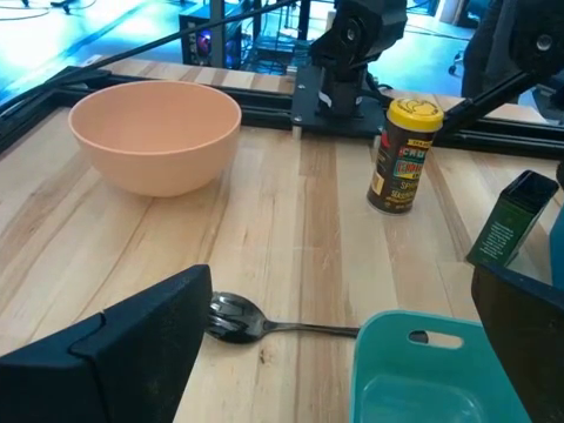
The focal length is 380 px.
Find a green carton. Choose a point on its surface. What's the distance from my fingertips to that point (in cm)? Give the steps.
Where the fingertips would meet: at (348, 281), depth ≈ 11.0 cm
Green carton: at (509, 221), depth ≈ 30.5 cm
Forward = object depth − fingertip depth = 30.5 − 11.0 = 19.5 cm
Right of the fingertips ≈ 14.8 cm
Down from the fingertips ≈ -1.4 cm
Straight-line distance = √(forward² + right² + down²) = √(19.5² + 14.8² + (-1.4)²) = 24.5 cm
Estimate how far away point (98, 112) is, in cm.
36.3
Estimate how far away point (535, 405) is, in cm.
8.3
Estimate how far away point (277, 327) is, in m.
0.275
